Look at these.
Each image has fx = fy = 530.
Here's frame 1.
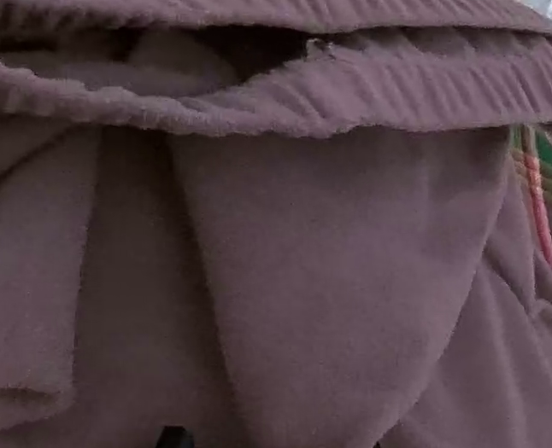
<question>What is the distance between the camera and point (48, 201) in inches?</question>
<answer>4.3in</answer>
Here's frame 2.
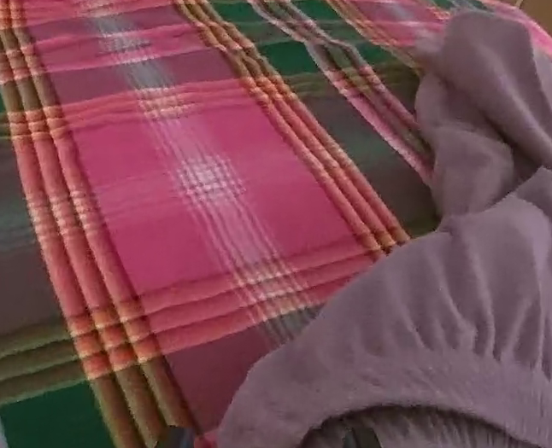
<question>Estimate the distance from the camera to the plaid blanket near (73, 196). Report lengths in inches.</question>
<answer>9.1in</answer>
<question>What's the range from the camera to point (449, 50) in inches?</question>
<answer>12.5in</answer>
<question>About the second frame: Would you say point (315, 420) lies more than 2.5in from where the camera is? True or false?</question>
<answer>True</answer>
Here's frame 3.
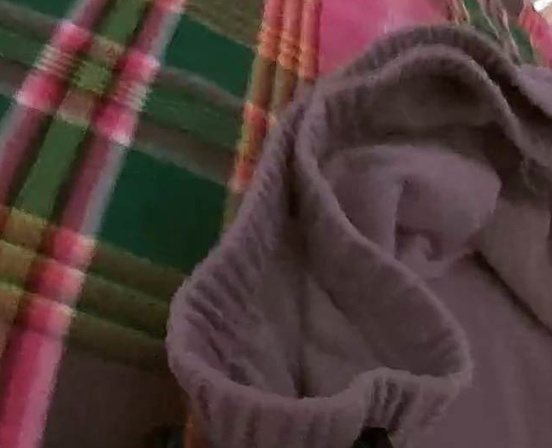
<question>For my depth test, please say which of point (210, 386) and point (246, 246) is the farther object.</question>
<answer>Point (246, 246)</answer>
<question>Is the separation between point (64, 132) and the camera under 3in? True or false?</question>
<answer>False</answer>
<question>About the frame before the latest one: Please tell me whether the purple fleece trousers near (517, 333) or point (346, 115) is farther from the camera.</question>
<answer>Point (346, 115)</answer>
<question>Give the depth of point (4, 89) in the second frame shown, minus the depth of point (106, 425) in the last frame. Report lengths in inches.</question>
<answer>5.9in</answer>
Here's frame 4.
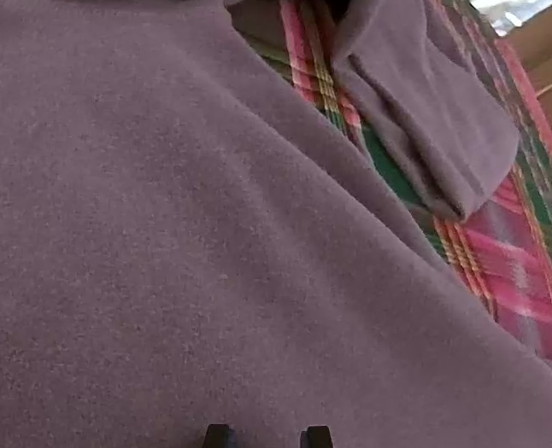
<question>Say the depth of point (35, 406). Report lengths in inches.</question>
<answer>3.7in</answer>
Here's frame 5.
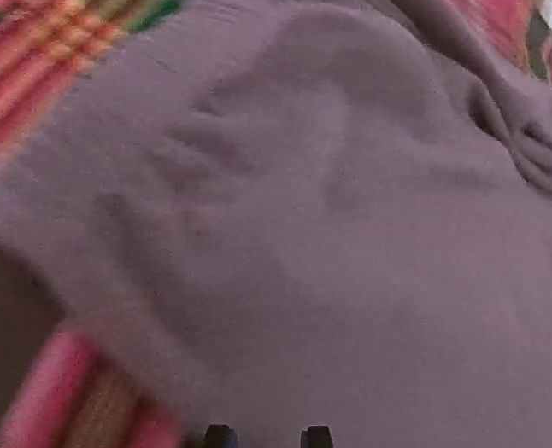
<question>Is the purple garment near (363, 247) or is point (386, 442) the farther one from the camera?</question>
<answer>The purple garment near (363, 247)</answer>
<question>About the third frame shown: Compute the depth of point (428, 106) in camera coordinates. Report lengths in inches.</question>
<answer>7.3in</answer>
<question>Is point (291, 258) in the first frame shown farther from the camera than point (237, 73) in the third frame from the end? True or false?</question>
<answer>False</answer>
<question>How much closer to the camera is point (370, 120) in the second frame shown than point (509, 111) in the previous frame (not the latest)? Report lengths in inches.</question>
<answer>4.6in</answer>
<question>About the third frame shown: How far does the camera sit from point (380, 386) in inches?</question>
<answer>4.5in</answer>
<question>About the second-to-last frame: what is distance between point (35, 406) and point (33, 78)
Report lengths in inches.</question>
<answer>3.3in</answer>
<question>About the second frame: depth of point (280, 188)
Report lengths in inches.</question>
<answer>10.6in</answer>
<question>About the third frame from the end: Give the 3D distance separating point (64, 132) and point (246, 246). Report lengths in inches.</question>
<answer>2.7in</answer>
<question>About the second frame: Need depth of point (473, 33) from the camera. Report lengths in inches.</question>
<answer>12.1in</answer>
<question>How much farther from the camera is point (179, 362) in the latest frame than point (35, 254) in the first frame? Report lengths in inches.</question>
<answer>0.9in</answer>
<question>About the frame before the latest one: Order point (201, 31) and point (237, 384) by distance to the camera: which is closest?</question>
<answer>Point (237, 384)</answer>
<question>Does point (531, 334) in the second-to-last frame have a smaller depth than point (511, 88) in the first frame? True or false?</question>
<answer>False</answer>
